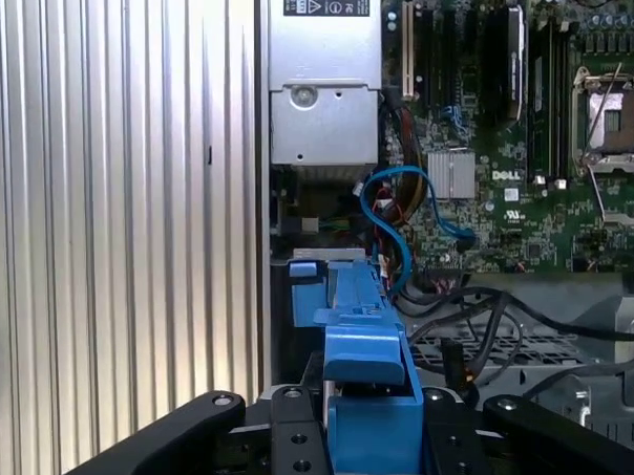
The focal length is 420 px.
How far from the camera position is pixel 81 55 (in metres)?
0.41

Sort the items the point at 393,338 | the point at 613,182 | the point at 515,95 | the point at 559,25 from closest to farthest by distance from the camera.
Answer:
the point at 393,338, the point at 515,95, the point at 559,25, the point at 613,182

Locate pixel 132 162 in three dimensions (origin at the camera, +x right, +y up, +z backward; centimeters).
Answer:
(-18.1, 7.4, -40.9)

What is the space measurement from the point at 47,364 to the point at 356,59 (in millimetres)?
410

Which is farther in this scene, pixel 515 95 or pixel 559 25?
pixel 559 25

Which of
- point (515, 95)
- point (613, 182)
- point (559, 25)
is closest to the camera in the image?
point (515, 95)

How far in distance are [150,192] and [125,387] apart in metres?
0.20

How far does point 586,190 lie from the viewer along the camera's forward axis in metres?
0.39

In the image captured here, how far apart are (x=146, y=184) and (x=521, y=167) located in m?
0.36

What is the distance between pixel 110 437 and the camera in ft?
1.35

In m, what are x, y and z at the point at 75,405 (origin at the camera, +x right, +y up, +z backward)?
(-0.243, -0.169, -0.414)

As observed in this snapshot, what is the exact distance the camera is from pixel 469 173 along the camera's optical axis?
383 millimetres

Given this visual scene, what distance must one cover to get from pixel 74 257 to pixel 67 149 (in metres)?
0.11

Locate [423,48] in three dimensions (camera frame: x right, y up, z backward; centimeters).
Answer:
(9.8, 17.4, -38.1)

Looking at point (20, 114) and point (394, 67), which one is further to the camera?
point (20, 114)

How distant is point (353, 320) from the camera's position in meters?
0.13

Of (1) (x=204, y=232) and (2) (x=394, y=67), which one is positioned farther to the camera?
(1) (x=204, y=232)

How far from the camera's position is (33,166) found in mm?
410

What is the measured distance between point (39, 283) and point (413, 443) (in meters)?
0.43

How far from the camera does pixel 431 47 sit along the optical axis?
15.02 inches

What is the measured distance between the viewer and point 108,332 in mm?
412

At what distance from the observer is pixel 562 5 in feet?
1.24

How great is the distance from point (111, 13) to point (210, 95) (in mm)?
126
